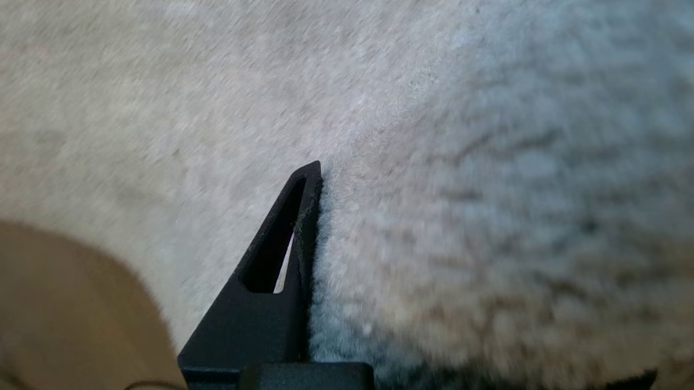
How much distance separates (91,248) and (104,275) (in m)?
0.052

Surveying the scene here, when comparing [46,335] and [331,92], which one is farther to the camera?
[46,335]

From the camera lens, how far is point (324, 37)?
26.3cm

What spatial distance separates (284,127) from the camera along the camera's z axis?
0.927ft

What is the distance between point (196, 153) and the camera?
0.969 feet

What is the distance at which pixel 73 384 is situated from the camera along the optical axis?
77.8 cm

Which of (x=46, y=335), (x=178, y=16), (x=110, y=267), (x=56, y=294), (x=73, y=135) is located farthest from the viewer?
(x=46, y=335)

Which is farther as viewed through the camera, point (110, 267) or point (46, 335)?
point (46, 335)

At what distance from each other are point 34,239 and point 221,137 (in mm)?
392

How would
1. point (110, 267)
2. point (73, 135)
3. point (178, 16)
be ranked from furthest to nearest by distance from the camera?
point (110, 267) → point (73, 135) → point (178, 16)

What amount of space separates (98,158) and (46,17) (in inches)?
4.51

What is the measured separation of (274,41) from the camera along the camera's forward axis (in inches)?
10.72

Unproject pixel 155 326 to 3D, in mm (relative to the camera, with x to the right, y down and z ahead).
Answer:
(-278, 191, 579)

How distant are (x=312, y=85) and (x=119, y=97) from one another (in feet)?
0.493

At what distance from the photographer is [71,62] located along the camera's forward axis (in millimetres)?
289

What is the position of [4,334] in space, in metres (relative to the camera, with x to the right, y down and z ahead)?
(-0.595, 0.243, 0.703)

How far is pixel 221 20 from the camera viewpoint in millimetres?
270

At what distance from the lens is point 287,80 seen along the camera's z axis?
0.281 metres

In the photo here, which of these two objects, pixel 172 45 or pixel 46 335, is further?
pixel 46 335

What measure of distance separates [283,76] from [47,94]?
193mm

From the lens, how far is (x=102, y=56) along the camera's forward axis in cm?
28.2

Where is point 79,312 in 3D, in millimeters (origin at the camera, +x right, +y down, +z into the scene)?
(-402, 177, 603)

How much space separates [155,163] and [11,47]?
0.134 m
